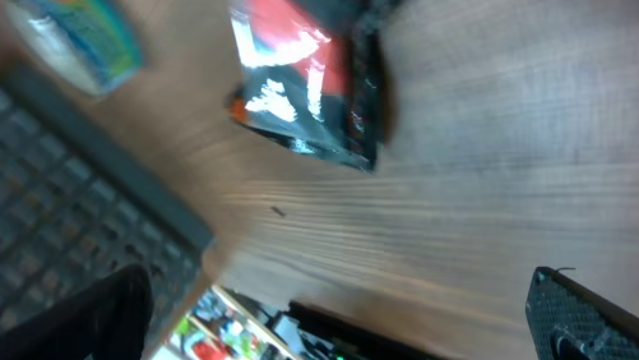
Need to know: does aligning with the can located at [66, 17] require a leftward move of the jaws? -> yep
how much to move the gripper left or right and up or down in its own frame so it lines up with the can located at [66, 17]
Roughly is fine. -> left by 15 centimeters, up by 4 centimeters
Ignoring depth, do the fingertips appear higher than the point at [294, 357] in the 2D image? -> yep
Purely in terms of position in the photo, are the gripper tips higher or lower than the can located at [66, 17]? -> lower
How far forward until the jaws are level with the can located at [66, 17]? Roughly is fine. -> 16 centimeters
